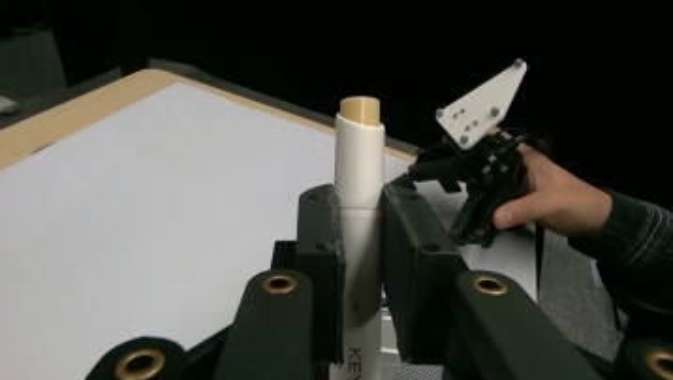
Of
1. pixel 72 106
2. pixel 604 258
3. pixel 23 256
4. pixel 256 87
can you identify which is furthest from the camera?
pixel 256 87

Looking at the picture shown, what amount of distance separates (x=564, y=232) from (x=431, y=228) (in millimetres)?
365

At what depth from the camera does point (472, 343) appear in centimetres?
6.4

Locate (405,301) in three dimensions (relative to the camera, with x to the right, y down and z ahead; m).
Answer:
(0.014, 0.022, 0.082)

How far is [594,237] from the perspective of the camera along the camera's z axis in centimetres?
37.8

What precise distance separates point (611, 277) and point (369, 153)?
1.369 feet

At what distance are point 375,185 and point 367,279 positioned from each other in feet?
0.076

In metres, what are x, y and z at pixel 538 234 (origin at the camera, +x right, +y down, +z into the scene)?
(0.220, 0.048, 0.450)

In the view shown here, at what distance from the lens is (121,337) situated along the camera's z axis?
27.7cm

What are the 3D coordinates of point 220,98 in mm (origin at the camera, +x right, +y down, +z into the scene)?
(-161, -127, 564)

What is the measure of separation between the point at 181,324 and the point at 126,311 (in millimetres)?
42

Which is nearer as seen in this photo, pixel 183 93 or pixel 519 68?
pixel 519 68

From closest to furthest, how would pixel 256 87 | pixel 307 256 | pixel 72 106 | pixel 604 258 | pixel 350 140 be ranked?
1. pixel 307 256
2. pixel 350 140
3. pixel 604 258
4. pixel 72 106
5. pixel 256 87

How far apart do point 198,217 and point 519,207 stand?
11.25 inches

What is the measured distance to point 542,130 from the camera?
348mm

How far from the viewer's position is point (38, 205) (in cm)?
35.7

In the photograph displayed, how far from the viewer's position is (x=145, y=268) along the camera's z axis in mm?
326

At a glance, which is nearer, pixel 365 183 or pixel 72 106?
pixel 365 183

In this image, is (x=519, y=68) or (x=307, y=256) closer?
(x=307, y=256)

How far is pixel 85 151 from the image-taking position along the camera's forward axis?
1.399 ft

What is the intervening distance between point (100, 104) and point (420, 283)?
0.578m

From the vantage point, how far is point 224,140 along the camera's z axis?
48.8 centimetres

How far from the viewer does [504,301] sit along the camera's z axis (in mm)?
67
